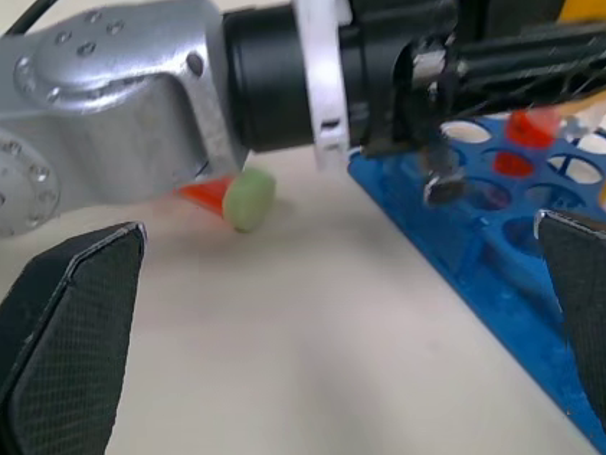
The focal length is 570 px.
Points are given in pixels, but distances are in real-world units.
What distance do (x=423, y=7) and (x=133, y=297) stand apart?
4.93 inches

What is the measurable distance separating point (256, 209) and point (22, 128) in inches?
6.02

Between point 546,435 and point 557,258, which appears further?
point 546,435

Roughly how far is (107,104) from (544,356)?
0.211 metres

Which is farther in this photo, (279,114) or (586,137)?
(586,137)

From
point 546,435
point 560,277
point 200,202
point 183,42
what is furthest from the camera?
point 200,202

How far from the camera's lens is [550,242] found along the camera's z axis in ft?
0.321

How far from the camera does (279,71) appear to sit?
0.582ft

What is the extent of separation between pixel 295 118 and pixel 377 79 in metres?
0.029

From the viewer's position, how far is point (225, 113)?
17.4 cm

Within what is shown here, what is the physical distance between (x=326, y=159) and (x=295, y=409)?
101 mm

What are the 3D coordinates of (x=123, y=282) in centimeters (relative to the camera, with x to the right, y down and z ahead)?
(-2.8, 0.9, 9.0)

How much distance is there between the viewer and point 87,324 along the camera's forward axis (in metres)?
0.074

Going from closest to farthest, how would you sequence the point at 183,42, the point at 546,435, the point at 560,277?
the point at 560,277
the point at 183,42
the point at 546,435

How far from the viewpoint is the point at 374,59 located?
0.563ft

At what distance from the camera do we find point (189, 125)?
17.5 cm

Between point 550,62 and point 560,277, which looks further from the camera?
point 550,62

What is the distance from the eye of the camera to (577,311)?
9.0cm

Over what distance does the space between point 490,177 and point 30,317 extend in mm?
268

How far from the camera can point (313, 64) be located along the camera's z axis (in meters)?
0.171

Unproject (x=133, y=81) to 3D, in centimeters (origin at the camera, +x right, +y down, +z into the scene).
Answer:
(-4.8, -4.1, 15.9)

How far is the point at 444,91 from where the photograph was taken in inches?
6.90

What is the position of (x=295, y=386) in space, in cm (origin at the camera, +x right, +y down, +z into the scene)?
(-0.3, 6.4, 23.6)
